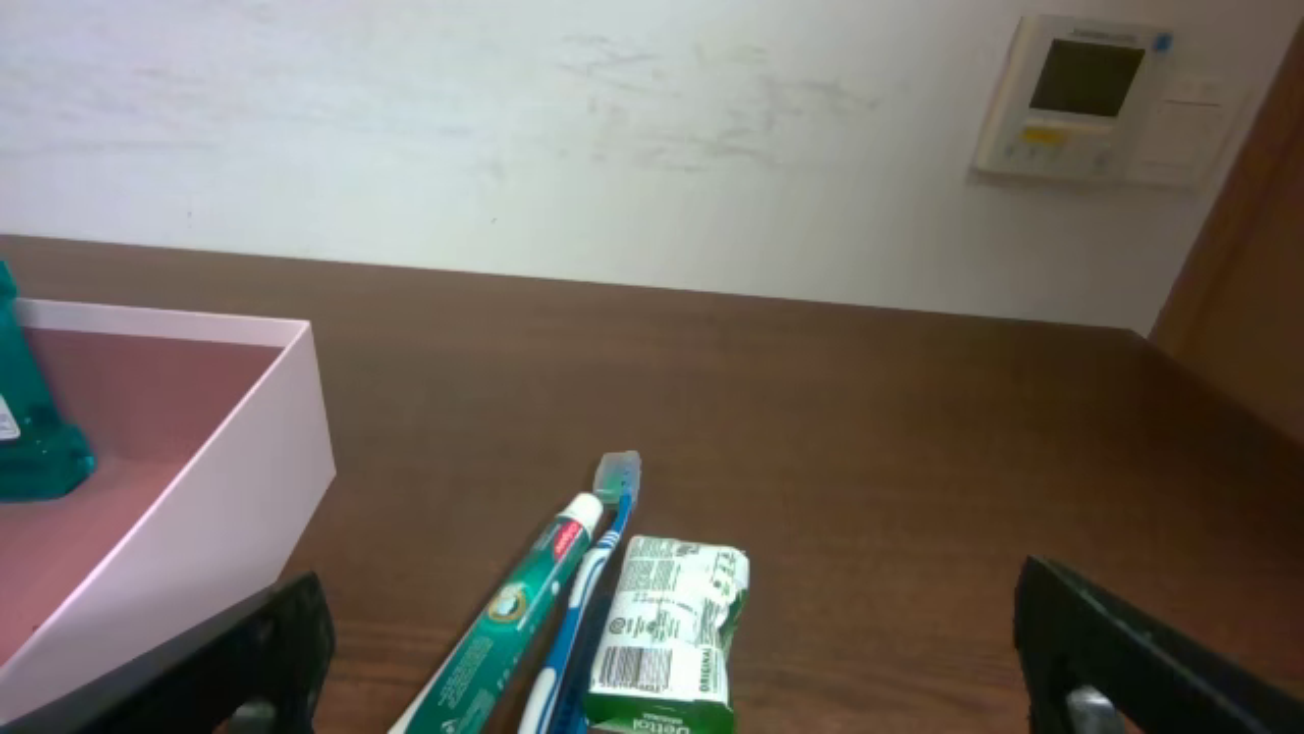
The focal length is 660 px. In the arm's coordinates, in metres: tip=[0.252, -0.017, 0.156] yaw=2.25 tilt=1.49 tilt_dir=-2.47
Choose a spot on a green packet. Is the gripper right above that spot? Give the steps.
Green packet: pixel (659, 679)
Going straight down, the gripper lands: below the image
Error right in the image: about 0.020 m
Error up in the image: about 0.084 m
Image right, in the arm's axes = (cos(yaw), sin(yaw)) = (cos(2.25), sin(2.25)) = (-0.628, 0.778)
Image up, in the arm's axes = (-sin(yaw), cos(yaw)) = (-0.778, -0.628)
Move = error right * image right + error up * image up = 0.020 * (-0.628, 0.778) + 0.084 * (-0.778, -0.628) = (-0.078, -0.037) m
Goal = tip + move = (0.252, -0.017) + (-0.078, -0.037) = (0.174, -0.054) m
Length of the move = sqrt((-0.078)^2 + (-0.037)^2) = 0.086 m
Lined up (within 0.02 m)? 0.086 >= 0.02, so no
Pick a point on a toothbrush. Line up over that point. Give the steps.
Toothbrush: pixel (622, 465)
Going straight down, the gripper lands: below the image
Error right in the image: about 0.004 m
Error up in the image: about 0.227 m
Image right, in the arm's axes = (cos(yaw), sin(yaw)) = (cos(2.25), sin(2.25)) = (-0.628, 0.778)
Image up, in the arm's axes = (-sin(yaw), cos(yaw)) = (-0.778, -0.628)
Move = error right * image right + error up * image up = 0.004 * (-0.628, 0.778) + 0.227 * (-0.778, -0.628) = (-0.179, -0.139) m
Goal = tip + move = (0.252, -0.017) + (-0.179, -0.139) = (0.073, -0.156) m
Length of the move = sqrt((-0.179)^2 + (-0.139)^2) = 0.227 m
Lined up before moving (within 0.02 m)? 0.227 >= 0.02, so no
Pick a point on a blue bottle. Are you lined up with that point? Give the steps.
Blue bottle: pixel (47, 461)
Going straight down, the gripper lands: below the image
Error right in the image: about -0.269 m
Error up in the image: about 0.180 m
Image right, in the arm's axes = (cos(yaw), sin(yaw)) = (cos(2.25), sin(2.25)) = (-0.628, 0.778)
Image up, in the arm's axes = (-sin(yaw), cos(yaw)) = (-0.778, -0.628)
Move = error right * image right + error up * image up = -0.269 * (-0.628, 0.778) + 0.180 * (-0.778, -0.628) = (0.029, -0.322) m
Goal = tip + move = (0.252, -0.017) + (0.029, -0.322) = (0.281, -0.339) m
Length of the move = sqrt(0.029^2 + (-0.322)^2) = 0.323 m
Lined up (within 0.02 m)? 0.323 >= 0.02, so no
